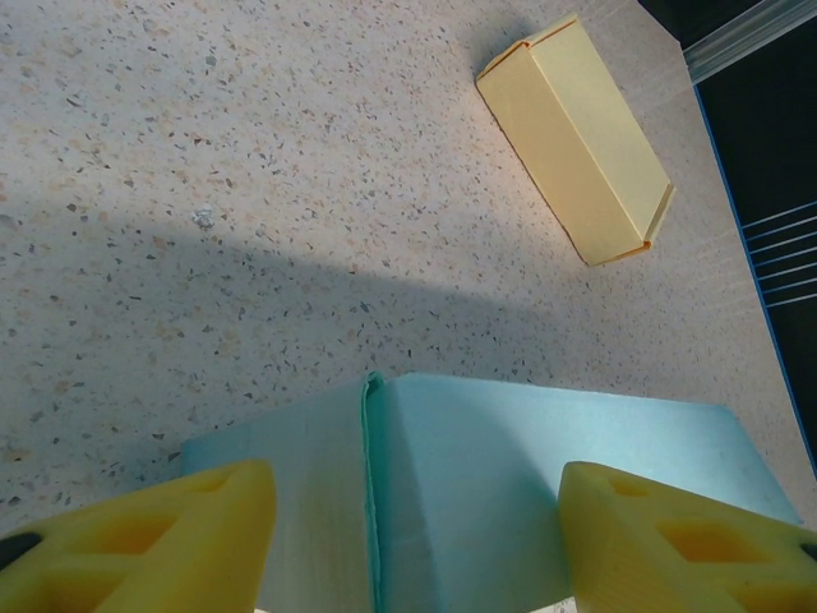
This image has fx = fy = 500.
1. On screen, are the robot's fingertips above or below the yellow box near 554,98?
The robot's fingertips appear below the yellow box near 554,98 in the image.
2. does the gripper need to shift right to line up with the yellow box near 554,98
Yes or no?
yes
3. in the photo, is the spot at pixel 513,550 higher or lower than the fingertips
In the photo, the spot at pixel 513,550 appears lower than the fingertips.
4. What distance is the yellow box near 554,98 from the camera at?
It's roughly 298 millimeters from the lens.
